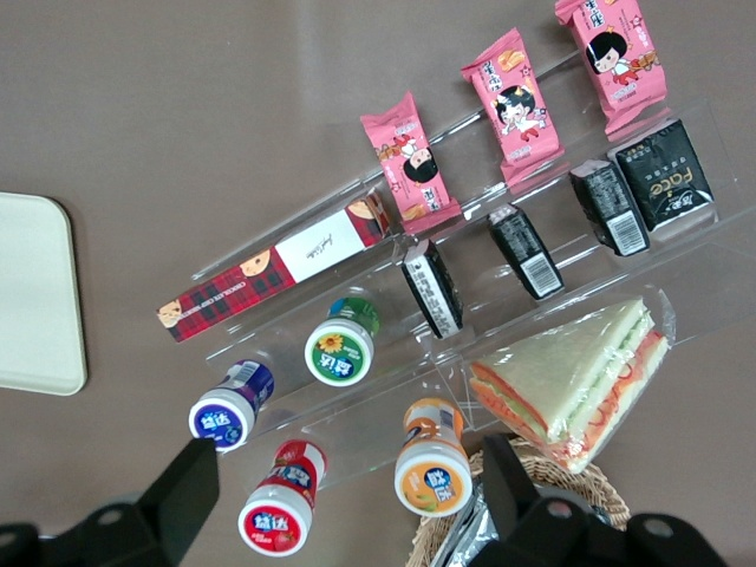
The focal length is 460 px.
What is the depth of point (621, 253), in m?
0.35
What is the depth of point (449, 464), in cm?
31.8
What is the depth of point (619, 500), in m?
0.51
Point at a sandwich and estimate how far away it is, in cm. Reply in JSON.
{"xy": [562, 386], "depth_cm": 29.0}
